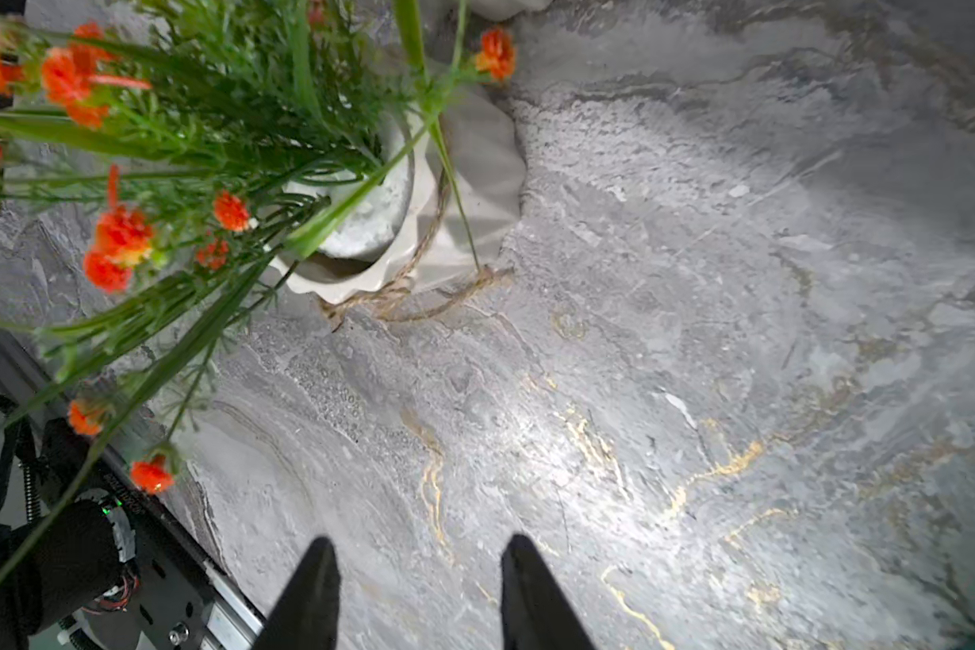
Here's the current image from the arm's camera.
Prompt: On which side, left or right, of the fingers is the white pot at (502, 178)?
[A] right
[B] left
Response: [A] right

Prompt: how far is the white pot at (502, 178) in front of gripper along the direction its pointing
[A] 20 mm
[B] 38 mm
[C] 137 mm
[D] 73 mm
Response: [C] 137 mm

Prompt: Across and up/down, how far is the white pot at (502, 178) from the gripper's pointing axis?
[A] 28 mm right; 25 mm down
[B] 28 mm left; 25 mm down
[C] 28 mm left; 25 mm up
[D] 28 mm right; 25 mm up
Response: [D] 28 mm right; 25 mm up

